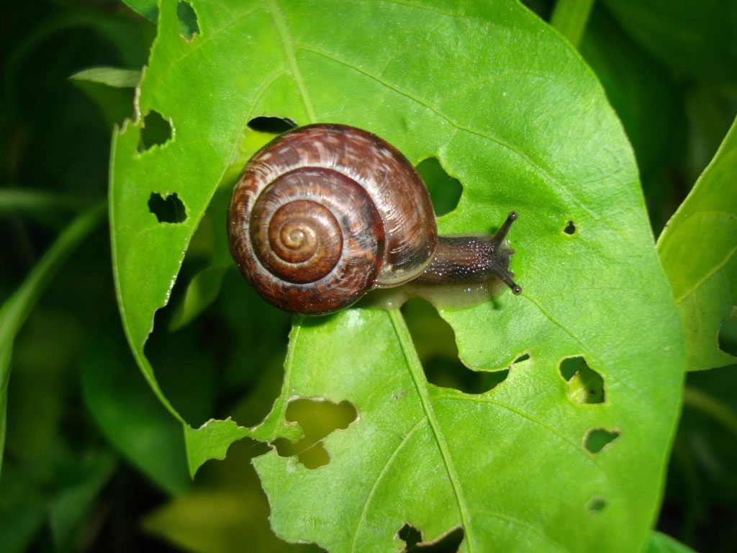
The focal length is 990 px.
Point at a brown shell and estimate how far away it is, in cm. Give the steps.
Position in the image: (329, 219)
Edge pixels: (227, 231), (431, 206)
Span in the image = √((431 − 227)² + (231 − 206)²) = 206 px
True span ≈ 2.1 cm
Distance from the camera = focal length × true span ÷ span in the image = 990 × 2.1 ÷ 206 = 10.1 cm
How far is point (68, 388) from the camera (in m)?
0.143
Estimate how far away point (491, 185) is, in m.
0.097
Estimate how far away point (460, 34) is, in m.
0.095
